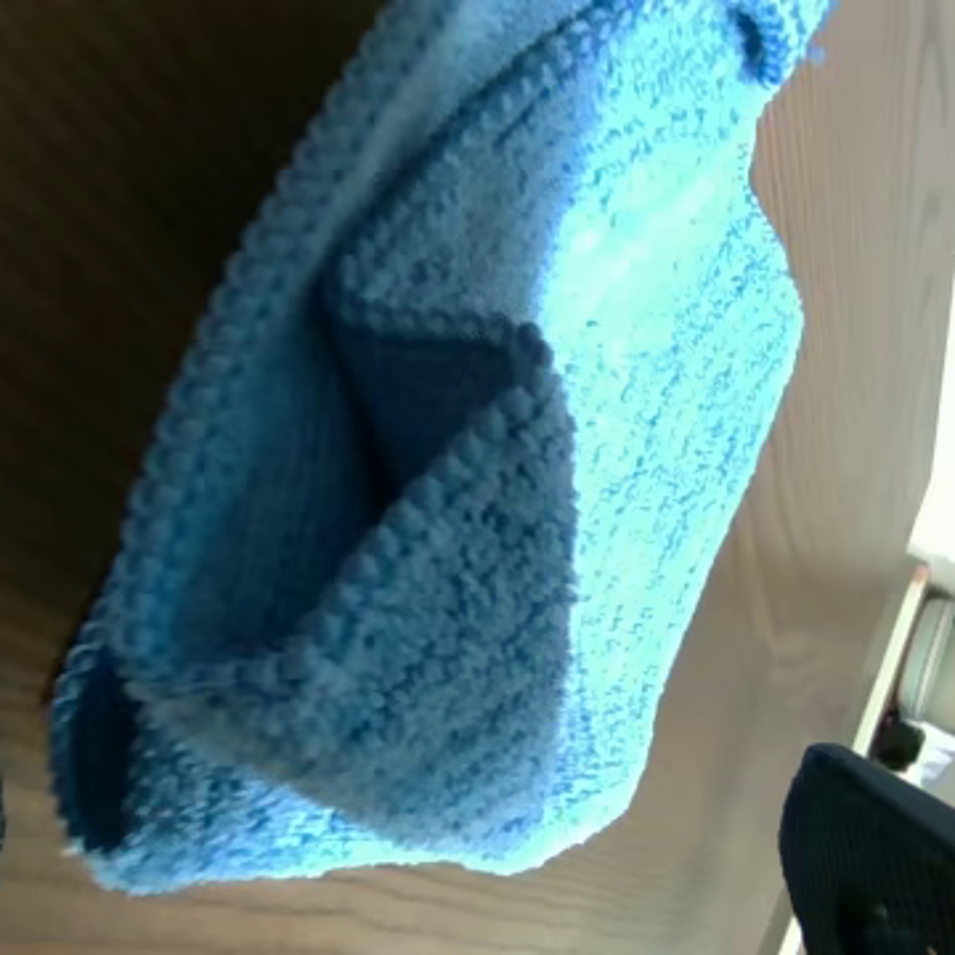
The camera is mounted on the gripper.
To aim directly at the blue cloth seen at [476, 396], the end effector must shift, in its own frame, up.
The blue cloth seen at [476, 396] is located 4.5 cm from the end effector's fingertips.
